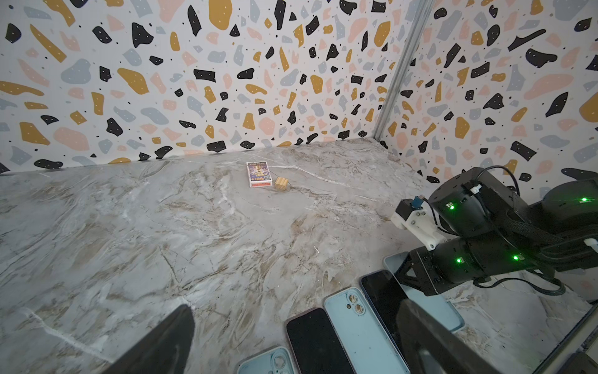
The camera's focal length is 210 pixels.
From the lens, the spot at pixel (536,315) is about 0.400 meters away.
Comparing the spot at pixel (298,56) and the spot at pixel (155,11), the smaller distance from the camera belongs to the spot at pixel (155,11).
When the spot at pixel (270,323) and the spot at pixel (271,215) are compared by camera distance, the farther is the spot at pixel (271,215).
In the real scene, the spot at pixel (270,323) and the spot at pixel (298,56) are separated by 0.643 meters, point to point.
The spot at pixel (105,96) sits 0.493 meters from the camera.
The spot at pixel (100,176) sits 0.516 meters from the camera.
